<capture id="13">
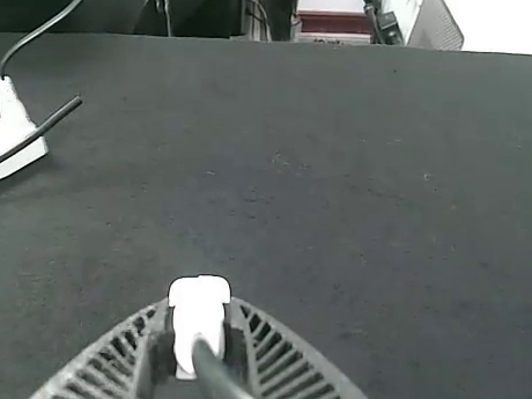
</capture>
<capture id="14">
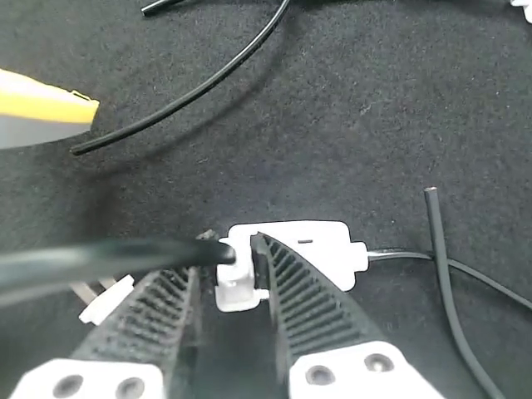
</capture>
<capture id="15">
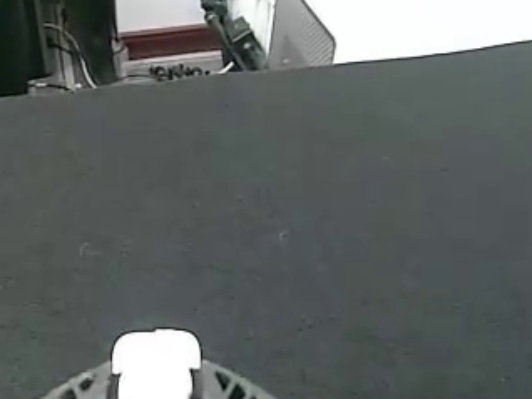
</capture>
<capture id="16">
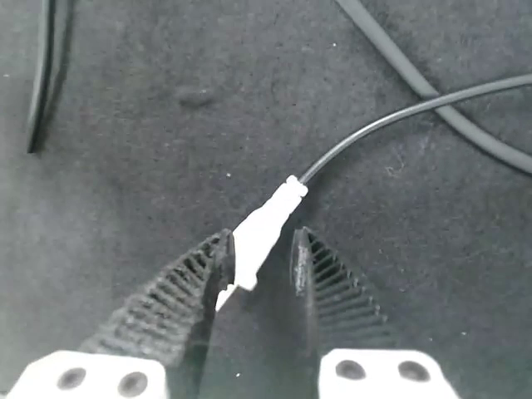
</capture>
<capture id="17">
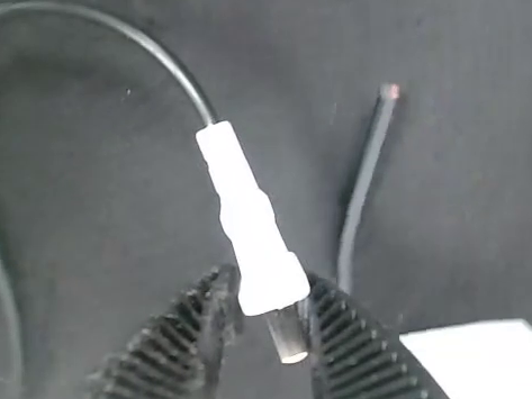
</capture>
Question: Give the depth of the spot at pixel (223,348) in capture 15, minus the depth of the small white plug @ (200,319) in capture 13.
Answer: 201 mm.

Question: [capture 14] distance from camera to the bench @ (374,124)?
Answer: 179 mm.

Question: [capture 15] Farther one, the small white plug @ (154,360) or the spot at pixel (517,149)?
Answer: The spot at pixel (517,149).

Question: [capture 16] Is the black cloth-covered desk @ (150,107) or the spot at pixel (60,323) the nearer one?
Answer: The black cloth-covered desk @ (150,107).

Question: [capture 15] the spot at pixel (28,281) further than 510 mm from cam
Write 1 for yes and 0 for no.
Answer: 0

